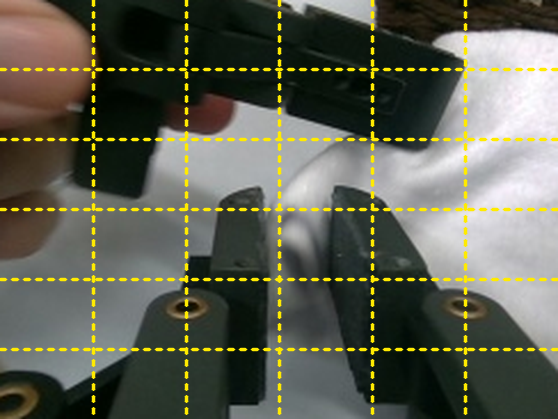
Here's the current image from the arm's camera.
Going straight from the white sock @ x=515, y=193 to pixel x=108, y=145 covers 8.8 cm.
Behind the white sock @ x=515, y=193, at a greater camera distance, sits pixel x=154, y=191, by 7.5 cm.
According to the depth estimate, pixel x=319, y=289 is 11.0 cm from the camera.
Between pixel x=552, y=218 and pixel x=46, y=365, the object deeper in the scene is pixel x=46, y=365.
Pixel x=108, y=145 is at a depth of 8.9 cm.
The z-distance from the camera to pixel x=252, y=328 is 8.4 cm.
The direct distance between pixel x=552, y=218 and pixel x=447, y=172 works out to 2.4 cm.
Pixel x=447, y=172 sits 11.9 cm from the camera.
